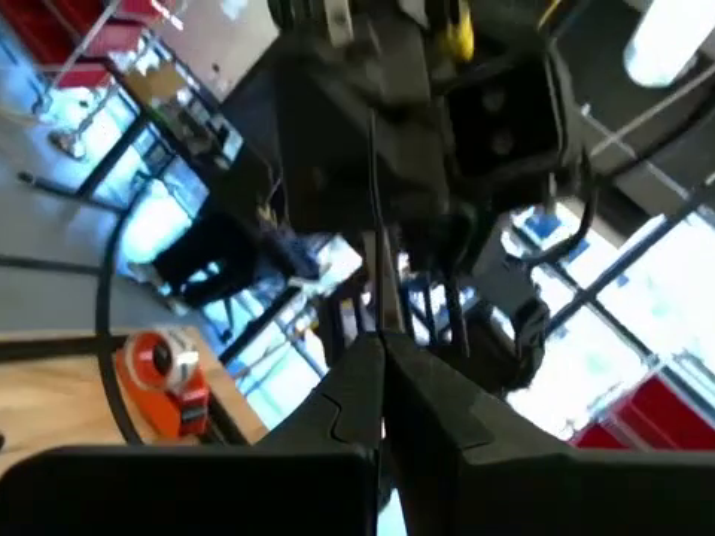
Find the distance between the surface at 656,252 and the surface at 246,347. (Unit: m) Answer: 2.71 m
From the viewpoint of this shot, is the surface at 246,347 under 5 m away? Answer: yes
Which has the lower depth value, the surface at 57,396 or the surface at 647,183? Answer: the surface at 57,396
